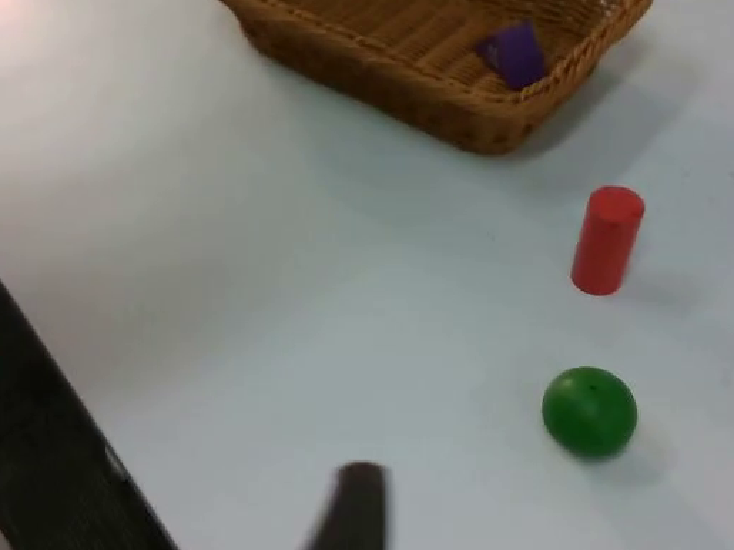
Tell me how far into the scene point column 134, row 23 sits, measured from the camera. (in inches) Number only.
28
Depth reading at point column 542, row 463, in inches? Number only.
17
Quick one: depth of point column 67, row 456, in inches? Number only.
49
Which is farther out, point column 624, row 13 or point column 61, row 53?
point column 61, row 53
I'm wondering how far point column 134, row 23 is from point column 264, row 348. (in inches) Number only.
14
